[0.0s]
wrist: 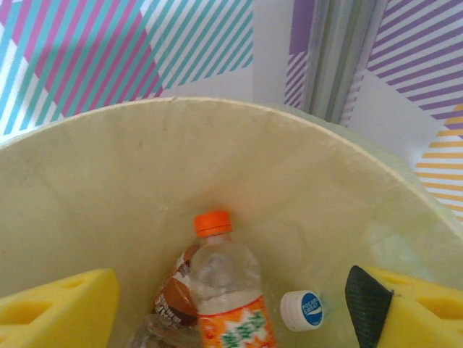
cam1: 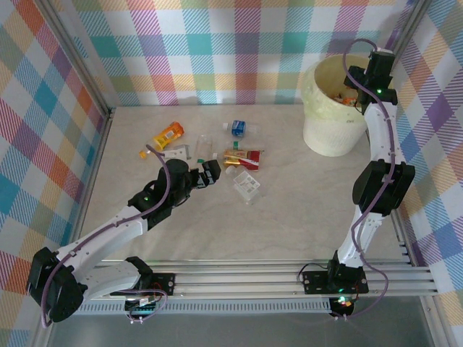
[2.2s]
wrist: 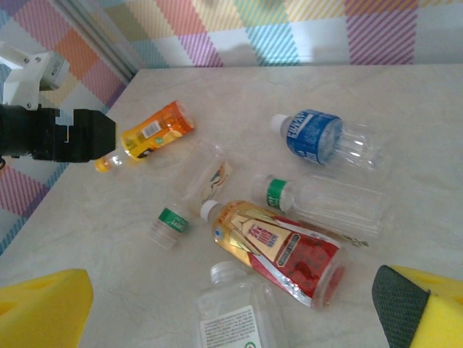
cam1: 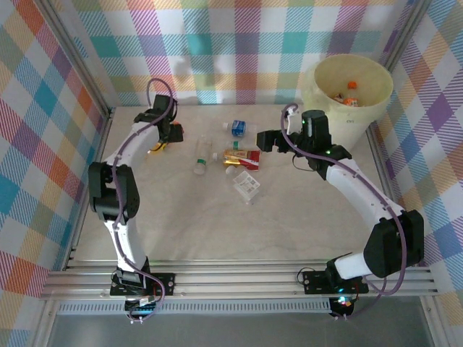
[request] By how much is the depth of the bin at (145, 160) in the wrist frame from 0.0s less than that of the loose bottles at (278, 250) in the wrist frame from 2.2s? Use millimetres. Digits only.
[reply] 81
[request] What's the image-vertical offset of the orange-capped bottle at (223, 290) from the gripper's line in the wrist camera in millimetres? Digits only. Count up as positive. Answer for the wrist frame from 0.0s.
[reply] -98
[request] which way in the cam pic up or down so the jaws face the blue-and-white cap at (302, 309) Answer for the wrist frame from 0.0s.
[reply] down
